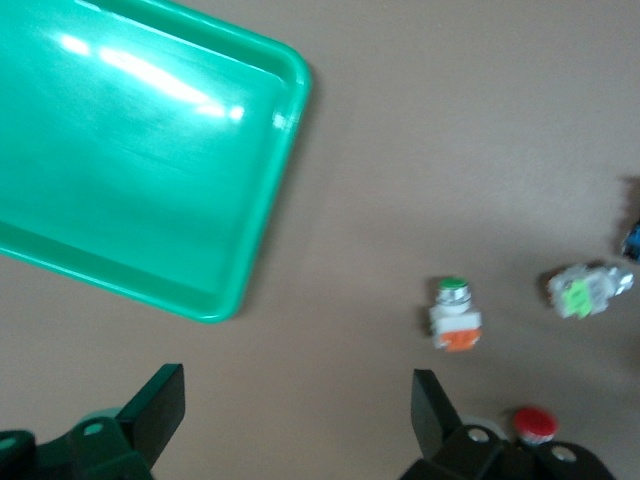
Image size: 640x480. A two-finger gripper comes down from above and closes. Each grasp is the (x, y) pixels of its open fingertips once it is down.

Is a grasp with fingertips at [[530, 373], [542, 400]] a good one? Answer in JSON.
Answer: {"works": false, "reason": "misses"}

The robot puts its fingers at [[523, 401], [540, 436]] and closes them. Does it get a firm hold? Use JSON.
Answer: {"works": true}

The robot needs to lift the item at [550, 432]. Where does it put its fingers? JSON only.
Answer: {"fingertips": [[524, 394], [545, 440]]}

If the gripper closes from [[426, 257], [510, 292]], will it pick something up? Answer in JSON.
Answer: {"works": false, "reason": "slips"}

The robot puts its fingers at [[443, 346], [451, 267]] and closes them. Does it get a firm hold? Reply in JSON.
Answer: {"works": true}

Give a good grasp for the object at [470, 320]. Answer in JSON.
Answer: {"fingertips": [[419, 309], [481, 306]]}

